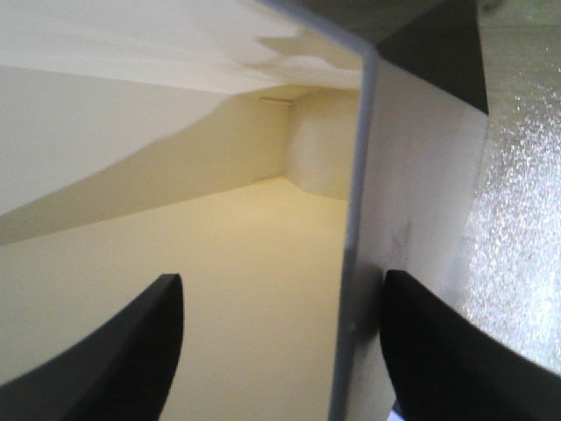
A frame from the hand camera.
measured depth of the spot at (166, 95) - 0.412 metres
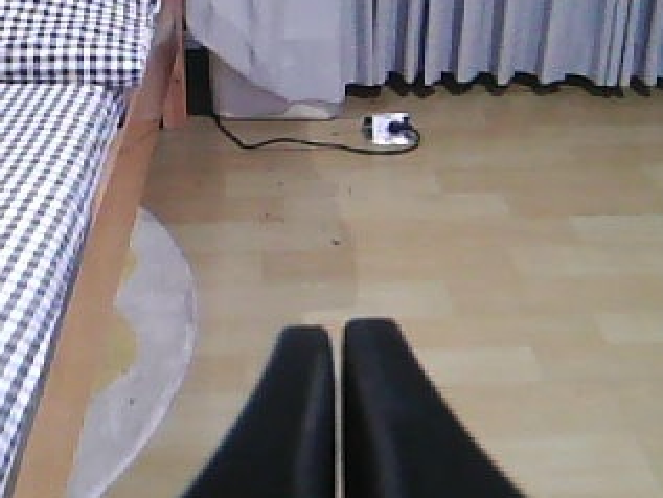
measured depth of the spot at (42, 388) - 0.966 metres
